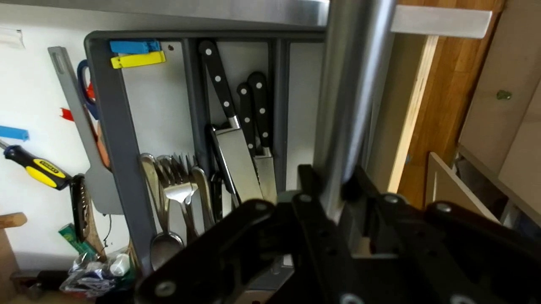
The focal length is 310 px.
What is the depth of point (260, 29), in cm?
34.9
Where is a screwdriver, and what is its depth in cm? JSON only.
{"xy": [42, 170], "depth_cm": 46.7}
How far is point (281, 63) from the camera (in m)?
0.376
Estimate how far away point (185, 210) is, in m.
0.487
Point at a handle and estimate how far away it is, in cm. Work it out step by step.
Position in the image: (256, 78)
Edges: (255, 71), (267, 147)
Size in pixels = sqrt((267 - 255)**2 + (147 - 71)**2) = 77 px
Real size ~ 10.4 cm
Distance = focal length * real size / size in pixels = 310 * 10.4 / 77 = 41.9 cm
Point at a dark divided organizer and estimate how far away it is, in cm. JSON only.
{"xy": [107, 79], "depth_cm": 38.6}
